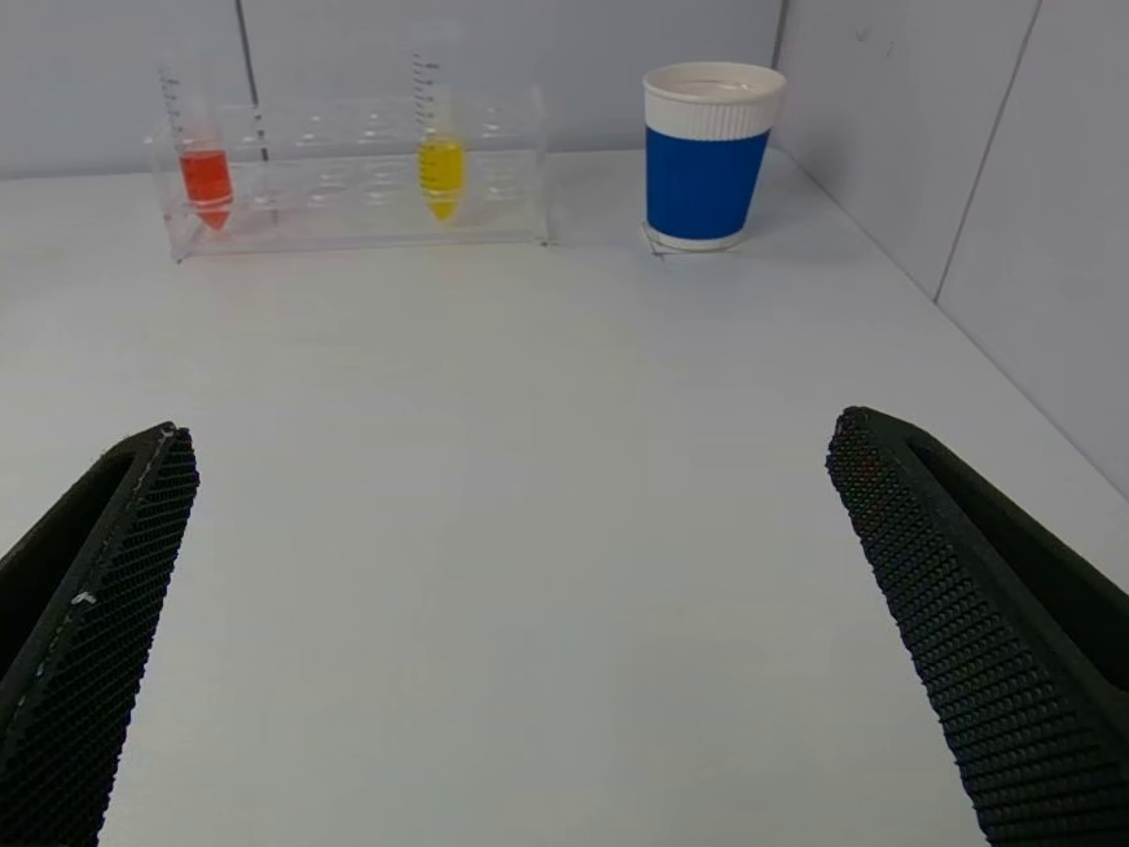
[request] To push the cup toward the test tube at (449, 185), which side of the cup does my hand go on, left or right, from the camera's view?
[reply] right
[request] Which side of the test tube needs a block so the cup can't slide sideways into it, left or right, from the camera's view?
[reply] right
